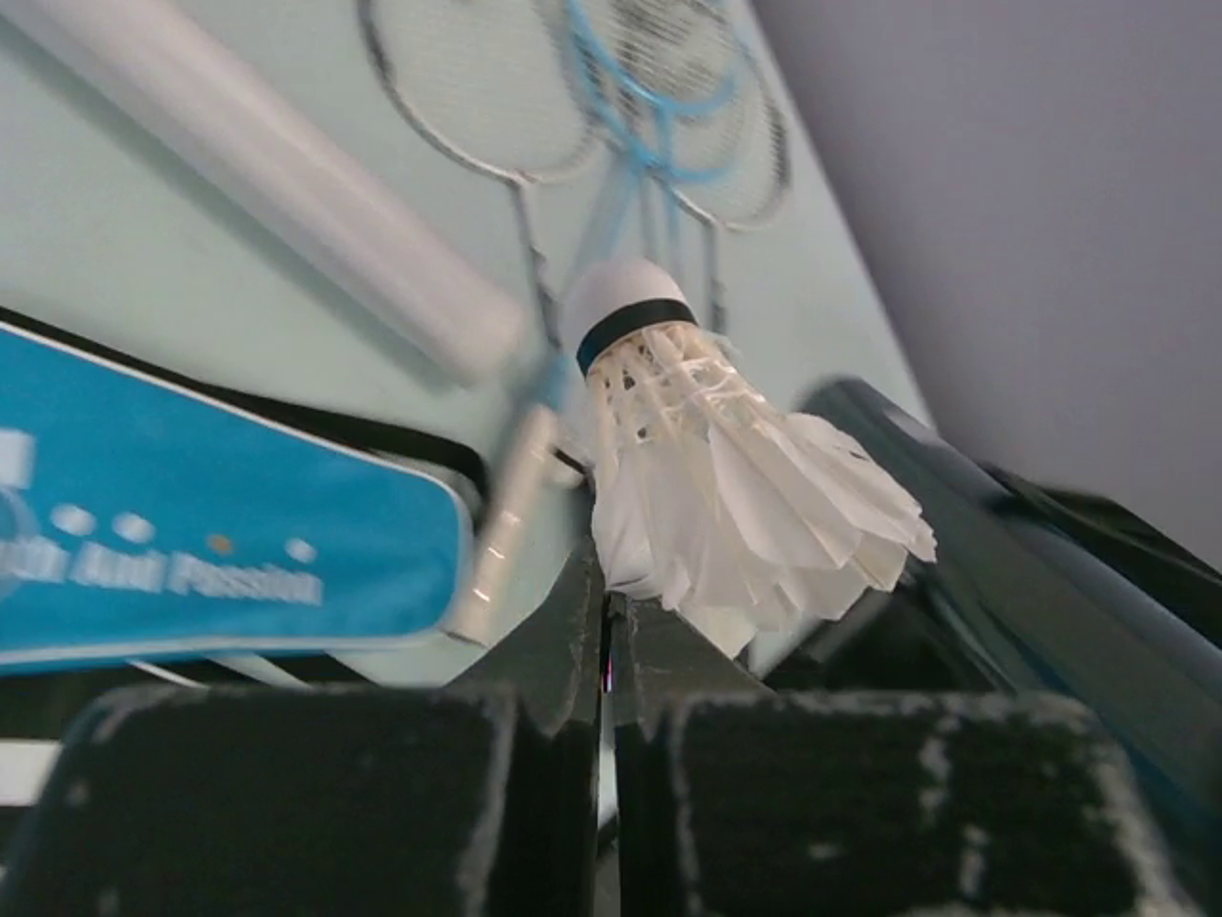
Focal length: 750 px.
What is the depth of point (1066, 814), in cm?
3.1
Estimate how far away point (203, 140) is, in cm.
39.3
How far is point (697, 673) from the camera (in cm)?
8.2
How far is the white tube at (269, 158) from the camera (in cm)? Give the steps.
Physical size ~ 5.9 cm
Endpoints: (235, 201), (302, 117)
Size in pixels = sqrt((302 - 235)**2 + (201 - 117)**2) = 107 px
Distance from the camera = focal length * physical size / size in pixels = 750 * 5.9 / 107 = 41.4 cm
